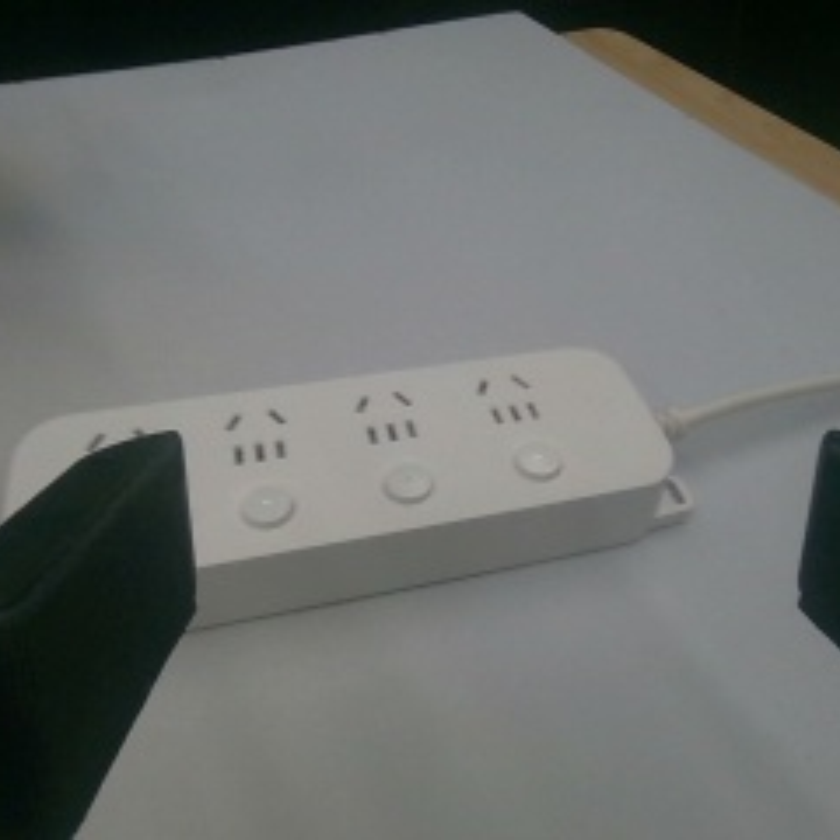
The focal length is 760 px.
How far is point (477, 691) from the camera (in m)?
0.221
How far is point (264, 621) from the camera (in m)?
0.233
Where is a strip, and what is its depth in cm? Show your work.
Location: (351, 474)
Opposite edges: (330, 383), (358, 598)
Size in the image = √((358 - 330)² + (598 - 383)²) = 217 px
Physical size ≈ 7.3 cm
Distance from the camera = focal length · physical size / size in the image = 760 · 7.3 / 217 = 25.6 cm
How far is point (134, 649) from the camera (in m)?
0.078
